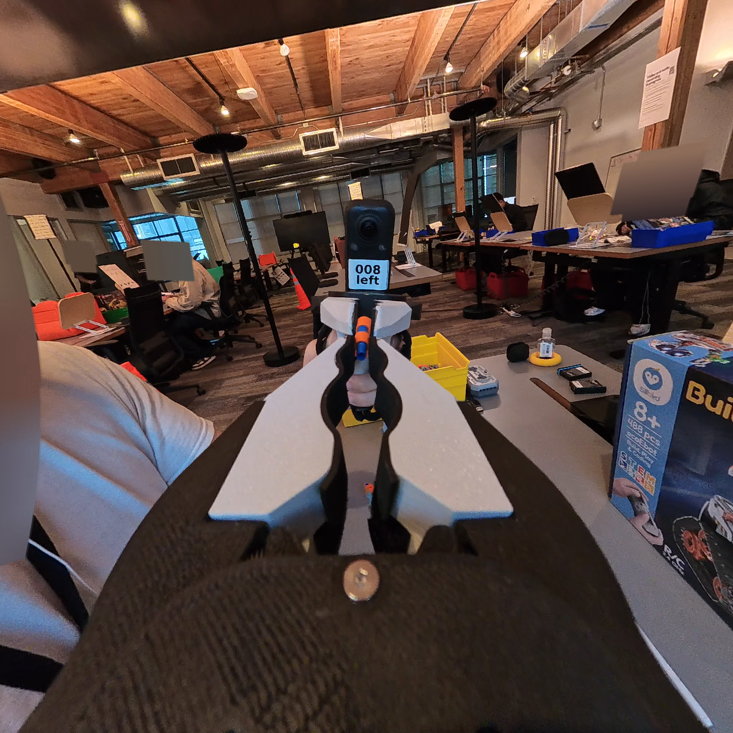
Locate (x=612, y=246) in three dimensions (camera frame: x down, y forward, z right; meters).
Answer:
(-0.794, 2.035, 1.628)

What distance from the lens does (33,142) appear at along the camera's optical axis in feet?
15.75

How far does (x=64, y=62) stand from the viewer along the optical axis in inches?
84.66

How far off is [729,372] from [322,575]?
349 mm

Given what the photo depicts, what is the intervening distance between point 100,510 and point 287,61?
607.7cm

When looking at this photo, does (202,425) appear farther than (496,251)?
No

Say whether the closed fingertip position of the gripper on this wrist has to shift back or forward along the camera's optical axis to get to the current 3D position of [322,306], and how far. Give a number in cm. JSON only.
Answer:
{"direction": "forward", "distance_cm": 5.5}

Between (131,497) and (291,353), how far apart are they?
9.606ft

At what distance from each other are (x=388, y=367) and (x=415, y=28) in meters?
6.22

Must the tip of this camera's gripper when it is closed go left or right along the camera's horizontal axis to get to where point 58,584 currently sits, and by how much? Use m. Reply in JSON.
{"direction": "left", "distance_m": 0.235}

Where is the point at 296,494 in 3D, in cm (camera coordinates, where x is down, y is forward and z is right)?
(2.8, 6.8, -1.5)

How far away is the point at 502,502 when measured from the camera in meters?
0.07

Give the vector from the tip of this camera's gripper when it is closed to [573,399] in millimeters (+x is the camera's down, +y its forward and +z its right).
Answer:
(80, 462, 415)

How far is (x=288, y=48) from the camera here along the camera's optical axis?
4095 millimetres

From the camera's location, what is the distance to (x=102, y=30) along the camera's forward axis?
6.775 feet

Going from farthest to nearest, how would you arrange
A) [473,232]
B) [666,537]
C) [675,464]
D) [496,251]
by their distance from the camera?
[473,232] → [496,251] → [666,537] → [675,464]

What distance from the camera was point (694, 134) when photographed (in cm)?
425.7

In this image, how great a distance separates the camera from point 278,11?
2.06 metres

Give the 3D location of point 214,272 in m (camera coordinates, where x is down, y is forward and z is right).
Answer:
(-1.184, 3.884, -1.922)

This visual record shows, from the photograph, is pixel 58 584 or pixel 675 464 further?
pixel 675 464

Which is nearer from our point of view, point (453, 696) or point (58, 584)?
point (453, 696)

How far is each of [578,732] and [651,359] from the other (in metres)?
0.36

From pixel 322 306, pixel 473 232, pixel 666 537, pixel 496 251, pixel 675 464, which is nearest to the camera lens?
pixel 322 306

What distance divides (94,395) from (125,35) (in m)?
3.17

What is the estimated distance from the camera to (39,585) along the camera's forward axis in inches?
9.08

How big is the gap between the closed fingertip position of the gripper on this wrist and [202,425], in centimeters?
34.3

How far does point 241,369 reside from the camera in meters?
3.17
